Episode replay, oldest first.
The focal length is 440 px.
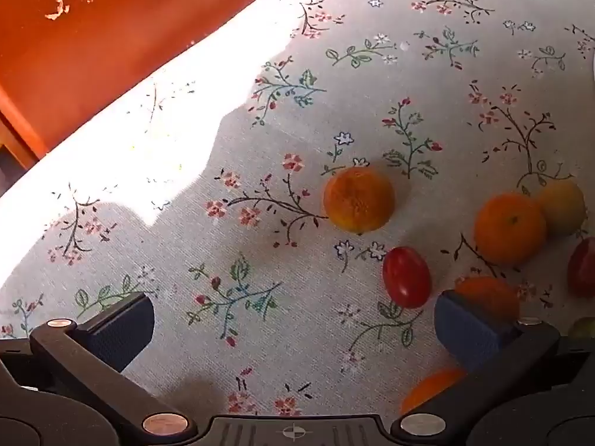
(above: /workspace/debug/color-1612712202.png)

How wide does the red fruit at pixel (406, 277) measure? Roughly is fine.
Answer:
From the image, the width of the red fruit at pixel (406, 277) is estimated at 2 centimetres.
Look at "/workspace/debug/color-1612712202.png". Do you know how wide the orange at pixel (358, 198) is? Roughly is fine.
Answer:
Edge to edge, the orange at pixel (358, 198) spans 3 centimetres.
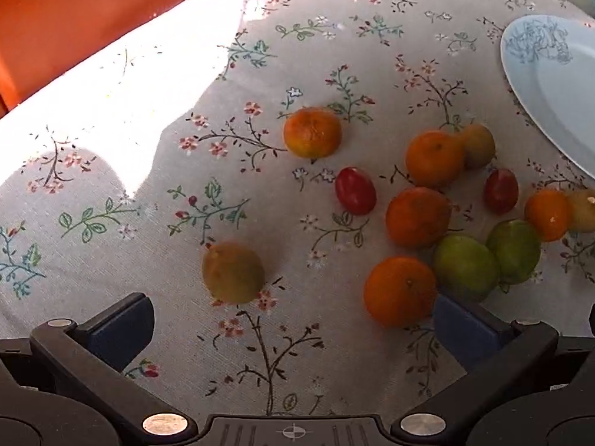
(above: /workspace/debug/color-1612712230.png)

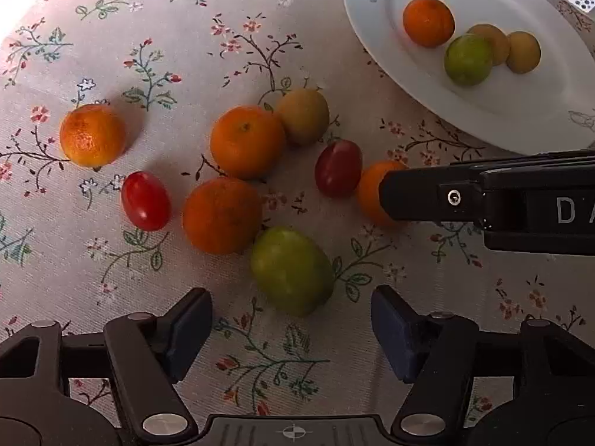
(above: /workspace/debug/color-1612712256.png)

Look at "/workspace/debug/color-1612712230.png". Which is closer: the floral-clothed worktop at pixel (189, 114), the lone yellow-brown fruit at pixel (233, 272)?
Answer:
Of the floral-clothed worktop at pixel (189, 114) and the lone yellow-brown fruit at pixel (233, 272), the camera is closer to the lone yellow-brown fruit.
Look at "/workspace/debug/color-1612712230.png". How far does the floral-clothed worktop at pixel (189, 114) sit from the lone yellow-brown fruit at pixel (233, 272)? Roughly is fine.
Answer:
The distance from the lone yellow-brown fruit at pixel (233, 272) to the floral-clothed worktop at pixel (189, 114) is 11 centimetres.
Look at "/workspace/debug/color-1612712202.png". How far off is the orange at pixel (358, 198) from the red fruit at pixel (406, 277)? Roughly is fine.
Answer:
Straight-line distance, the red fruit at pixel (406, 277) to the orange at pixel (358, 198): 4 centimetres.
